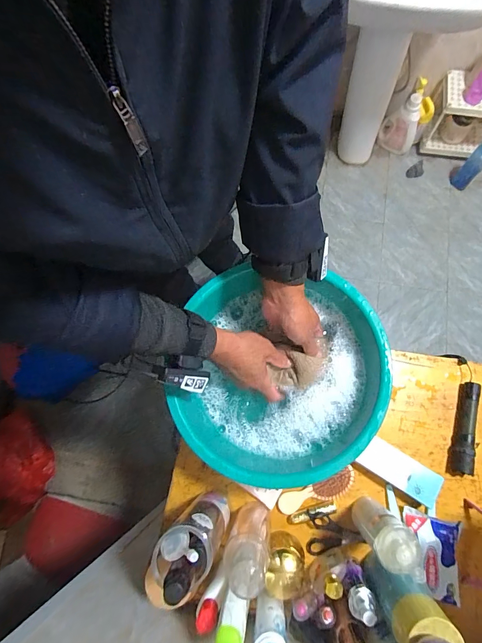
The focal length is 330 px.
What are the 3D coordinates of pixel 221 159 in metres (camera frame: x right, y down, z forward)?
(-0.015, -0.151, 0.308)

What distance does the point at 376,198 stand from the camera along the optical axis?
63.45 inches

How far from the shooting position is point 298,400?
54.4cm

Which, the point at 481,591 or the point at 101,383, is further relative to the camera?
the point at 101,383

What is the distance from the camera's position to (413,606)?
1.245ft

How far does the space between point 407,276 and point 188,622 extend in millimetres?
1489

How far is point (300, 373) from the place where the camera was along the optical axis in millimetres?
541

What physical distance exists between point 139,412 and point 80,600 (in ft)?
3.166

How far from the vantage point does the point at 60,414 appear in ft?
4.780

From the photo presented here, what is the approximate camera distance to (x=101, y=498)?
140.8 cm

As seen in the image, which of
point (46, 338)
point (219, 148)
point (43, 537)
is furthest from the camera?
point (43, 537)

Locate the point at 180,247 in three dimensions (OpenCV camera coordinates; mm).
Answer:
(-64, -82, 370)

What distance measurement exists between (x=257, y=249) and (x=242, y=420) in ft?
0.945

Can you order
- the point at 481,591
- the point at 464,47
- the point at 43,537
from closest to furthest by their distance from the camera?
the point at 481,591, the point at 464,47, the point at 43,537

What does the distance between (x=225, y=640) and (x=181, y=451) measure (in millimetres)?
268

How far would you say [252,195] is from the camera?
385 millimetres

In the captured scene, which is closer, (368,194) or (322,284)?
(322,284)

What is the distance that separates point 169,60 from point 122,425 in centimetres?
144.1

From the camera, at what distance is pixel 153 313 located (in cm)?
41.1

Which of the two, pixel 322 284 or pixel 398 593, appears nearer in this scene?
pixel 398 593

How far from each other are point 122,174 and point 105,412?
1376 mm

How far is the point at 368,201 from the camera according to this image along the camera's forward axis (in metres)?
1.608

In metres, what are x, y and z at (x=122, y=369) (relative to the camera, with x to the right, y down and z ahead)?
(-0.502, 0.204, 1.506)
